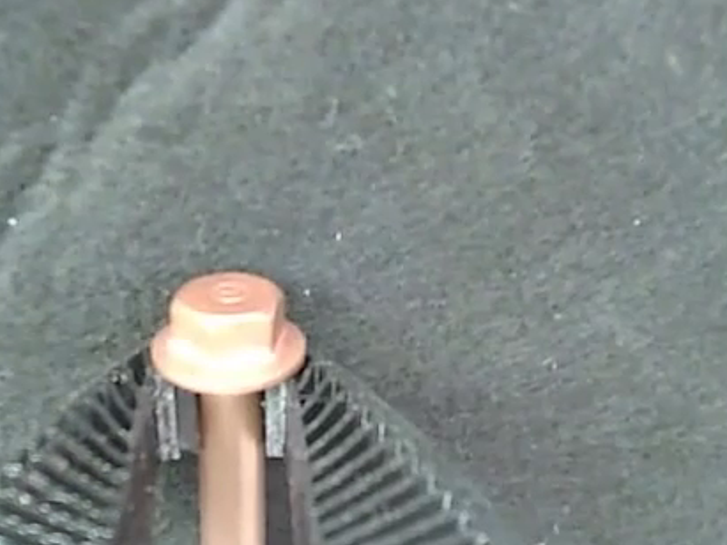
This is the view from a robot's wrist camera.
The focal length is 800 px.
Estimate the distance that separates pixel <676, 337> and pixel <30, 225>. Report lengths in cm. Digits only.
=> 9.8
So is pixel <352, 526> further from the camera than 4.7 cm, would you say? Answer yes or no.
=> Yes
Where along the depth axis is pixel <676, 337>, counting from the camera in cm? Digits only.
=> 12.8
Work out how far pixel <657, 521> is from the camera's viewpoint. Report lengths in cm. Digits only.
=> 14.1
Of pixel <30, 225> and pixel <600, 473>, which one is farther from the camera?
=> pixel <600, 473>
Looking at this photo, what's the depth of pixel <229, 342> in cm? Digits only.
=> 10.5
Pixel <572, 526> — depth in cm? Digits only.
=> 14.0
